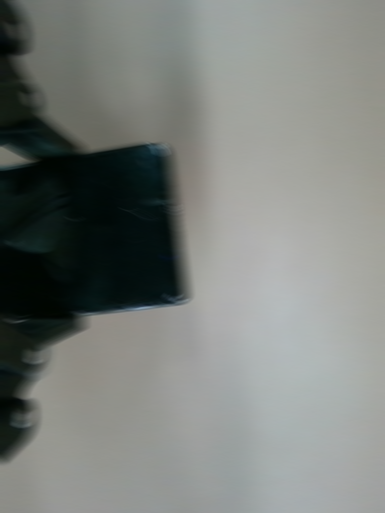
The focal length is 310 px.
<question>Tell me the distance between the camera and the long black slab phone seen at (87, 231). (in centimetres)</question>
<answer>13.7cm</answer>
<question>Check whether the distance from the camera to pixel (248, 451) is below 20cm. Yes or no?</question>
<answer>No</answer>
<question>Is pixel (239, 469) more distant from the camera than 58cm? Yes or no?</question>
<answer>No</answer>
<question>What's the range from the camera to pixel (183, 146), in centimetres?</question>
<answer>22.5cm</answer>
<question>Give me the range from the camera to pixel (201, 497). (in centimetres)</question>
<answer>26.2cm</answer>
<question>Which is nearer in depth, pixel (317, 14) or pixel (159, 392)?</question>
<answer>Pixel (317, 14)</answer>
